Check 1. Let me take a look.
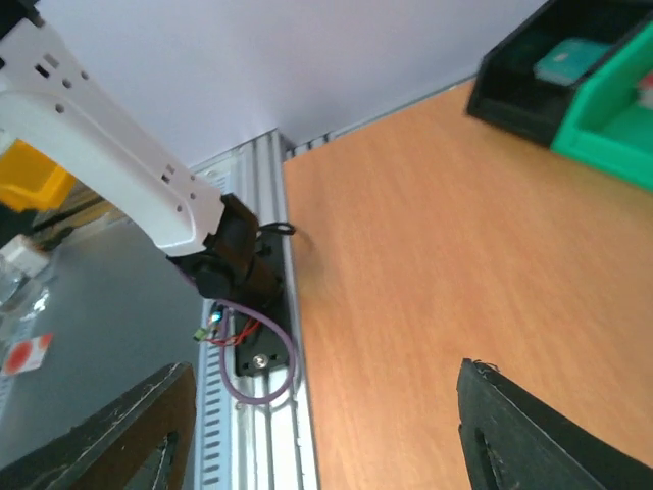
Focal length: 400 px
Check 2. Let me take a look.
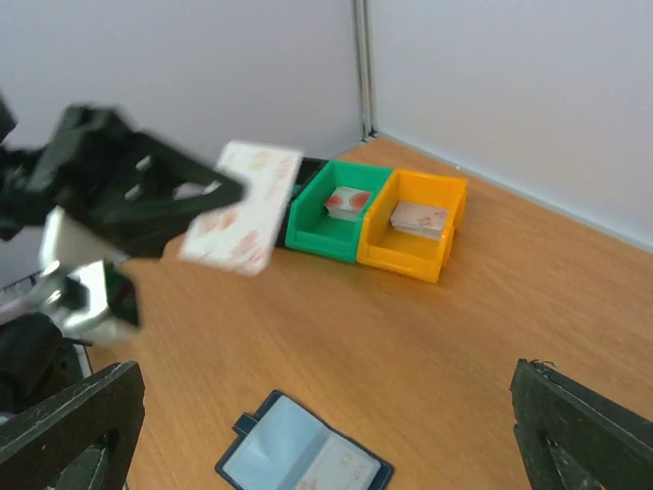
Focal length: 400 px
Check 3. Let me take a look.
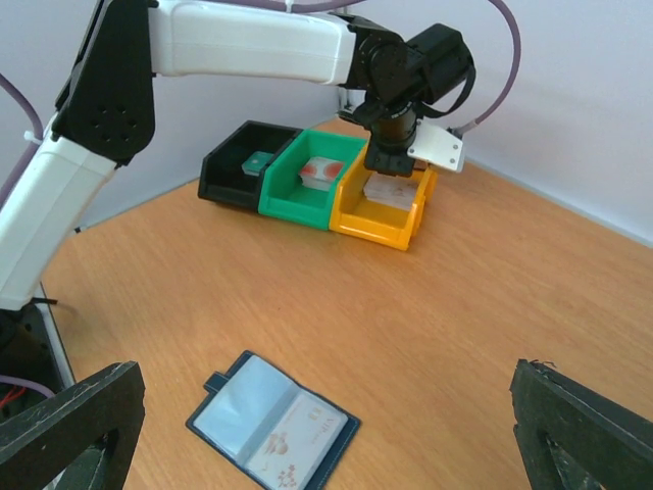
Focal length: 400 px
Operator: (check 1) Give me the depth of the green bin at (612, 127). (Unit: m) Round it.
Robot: Looks like 0.43 m.
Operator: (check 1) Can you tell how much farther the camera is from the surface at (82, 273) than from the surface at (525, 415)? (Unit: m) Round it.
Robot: Roughly 0.61 m farther from the camera.
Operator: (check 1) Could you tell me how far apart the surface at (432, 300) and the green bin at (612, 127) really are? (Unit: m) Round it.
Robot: Roughly 0.27 m.
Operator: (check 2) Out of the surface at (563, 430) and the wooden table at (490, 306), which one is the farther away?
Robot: Looks like the wooden table at (490, 306).
